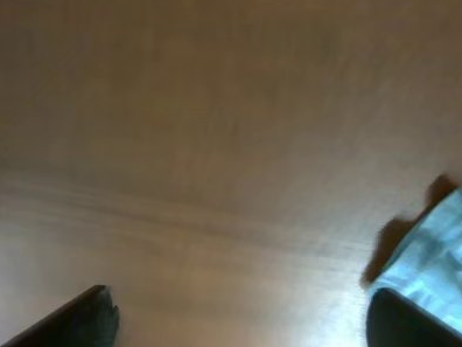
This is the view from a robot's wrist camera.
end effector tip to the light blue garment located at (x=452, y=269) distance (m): 0.219
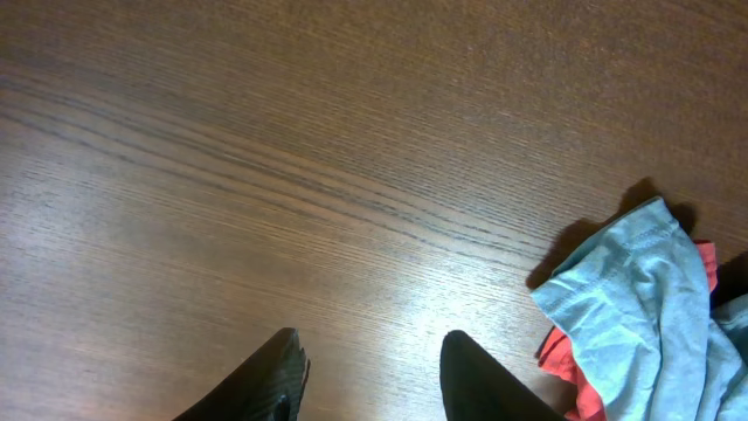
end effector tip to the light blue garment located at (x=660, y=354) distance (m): 0.250
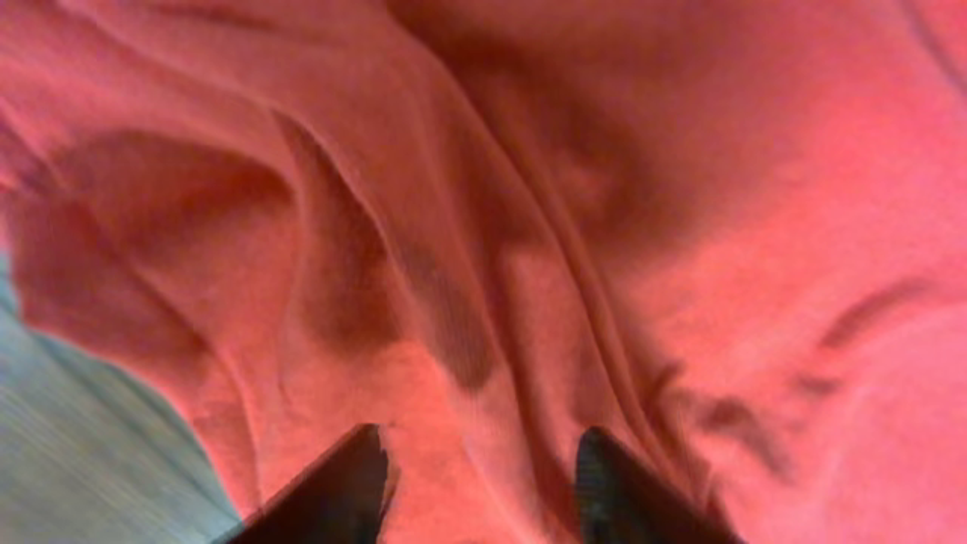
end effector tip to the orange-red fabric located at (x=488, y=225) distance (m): 0.049
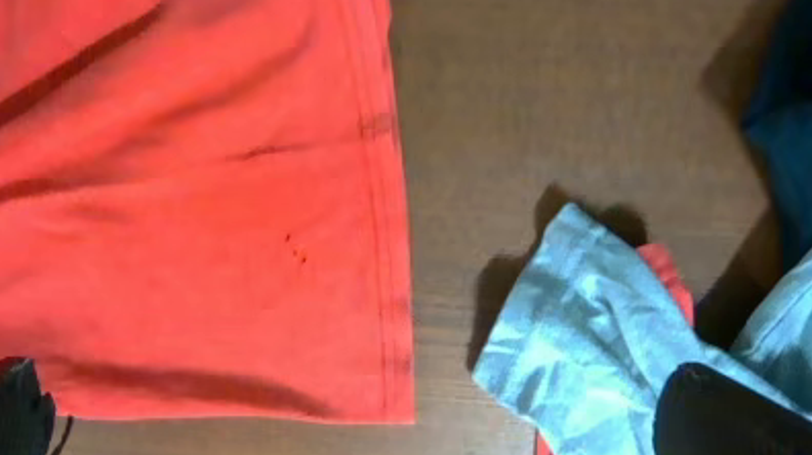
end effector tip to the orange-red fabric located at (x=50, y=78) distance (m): 0.304
